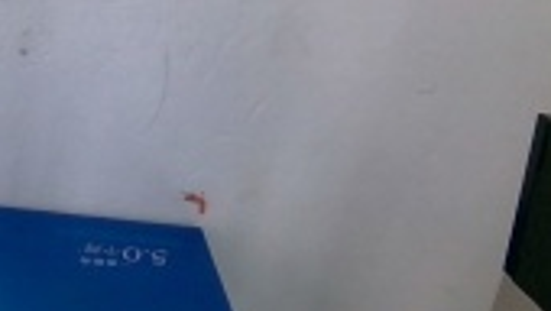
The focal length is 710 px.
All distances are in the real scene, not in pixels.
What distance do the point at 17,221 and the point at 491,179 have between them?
0.20 meters

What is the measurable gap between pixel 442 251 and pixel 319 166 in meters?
0.07

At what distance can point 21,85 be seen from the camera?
252 mm

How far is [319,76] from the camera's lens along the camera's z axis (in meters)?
0.29

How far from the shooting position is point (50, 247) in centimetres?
24.6

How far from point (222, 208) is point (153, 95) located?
58mm

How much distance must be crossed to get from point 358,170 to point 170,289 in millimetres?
103

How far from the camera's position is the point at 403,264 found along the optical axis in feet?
1.09

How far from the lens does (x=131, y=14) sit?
0.26m

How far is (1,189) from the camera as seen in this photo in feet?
0.87

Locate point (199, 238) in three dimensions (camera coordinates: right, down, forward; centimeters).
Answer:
(-3.1, 3.3, 28.4)

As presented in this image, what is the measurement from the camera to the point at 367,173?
1.015ft

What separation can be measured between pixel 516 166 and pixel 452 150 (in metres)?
0.03

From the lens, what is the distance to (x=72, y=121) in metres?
0.26

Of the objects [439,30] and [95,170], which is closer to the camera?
[95,170]

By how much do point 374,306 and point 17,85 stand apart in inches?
7.36

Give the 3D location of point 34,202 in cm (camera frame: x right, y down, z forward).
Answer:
(-9.6, 1.9, 27.1)

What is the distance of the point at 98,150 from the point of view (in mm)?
271

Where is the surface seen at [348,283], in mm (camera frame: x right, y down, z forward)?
(30, 56, 328)

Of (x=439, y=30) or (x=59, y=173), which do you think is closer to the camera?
(x=59, y=173)
